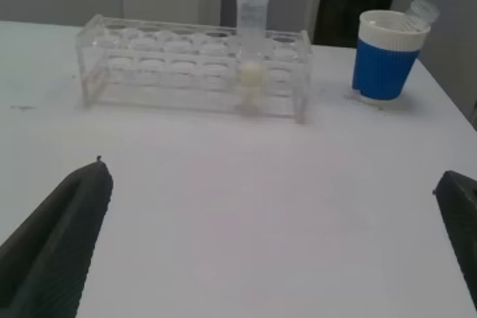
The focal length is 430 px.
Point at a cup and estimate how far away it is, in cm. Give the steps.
Pixel: (389, 44)
Endpoints: (361, 96), (400, 12)
Size in the image = √((400 − 361)² + (96 − 12)²) = 93 px
True size ≈ 10.3 cm
Distance from the camera = focal length × true size ÷ size in the image = 430 × 10.3 ÷ 93 = 47.6 cm
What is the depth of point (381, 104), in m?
0.51
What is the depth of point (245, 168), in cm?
39.0
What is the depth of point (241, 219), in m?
0.34
